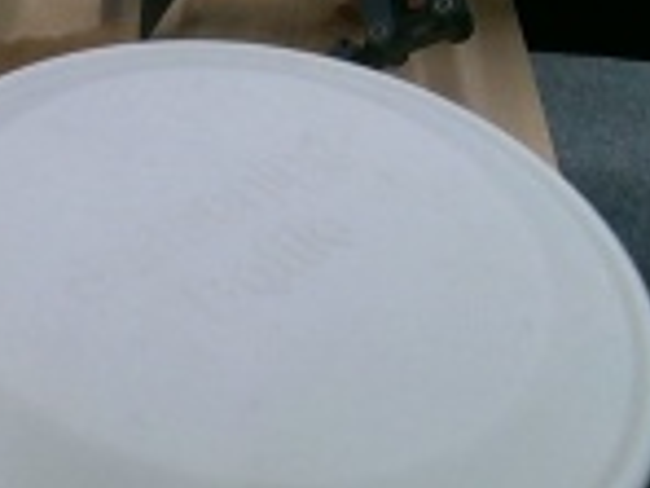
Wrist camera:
From where the camera is, is point [388, 173] the more distant one compared to the jar at [243, 393]?
A) Yes
B) No
Answer:
A)
Report the depth value at point [305, 279].
A) 7.7 cm
B) 4.3 cm
Answer:
A)
Q: distance between the jar at [243, 393] and point [256, 327]?
Answer:
0.6 cm
Determine whether point [256, 327] is located at a distance greater than 10 cm from the camera.
A) No
B) Yes
Answer:
A)
What's the 3D distance point [85, 125] to point [305, 279]?
A) 2.6 cm
B) 6.9 cm
C) 4.2 cm
Answer:
A)
What's the camera's distance to point [287, 195]?
A) 5.3 cm
B) 20.7 cm
C) 8.4 cm
D) 13.2 cm
Answer:
C)
Range to point [357, 292]?
A) 1.7 cm
B) 3.6 cm
C) 16.5 cm
D) 7.7 cm
Answer:
D)
